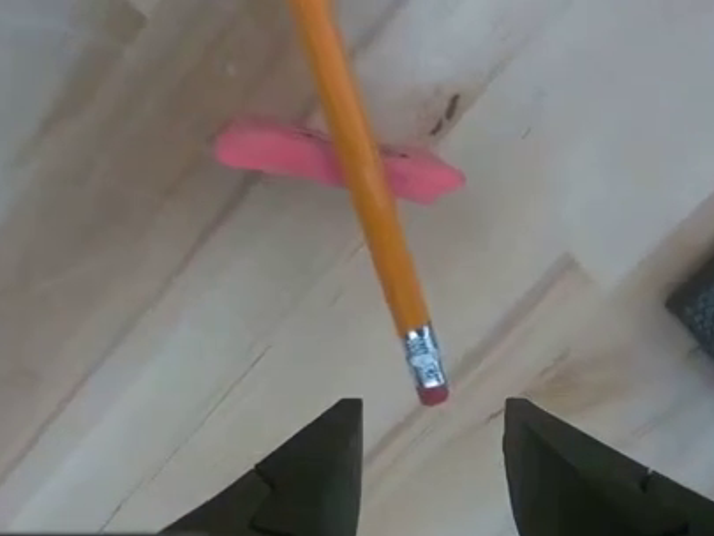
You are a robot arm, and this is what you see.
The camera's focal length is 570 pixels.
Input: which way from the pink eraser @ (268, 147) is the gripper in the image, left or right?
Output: right
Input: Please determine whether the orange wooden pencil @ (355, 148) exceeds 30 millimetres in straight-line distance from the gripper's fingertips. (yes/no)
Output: Yes
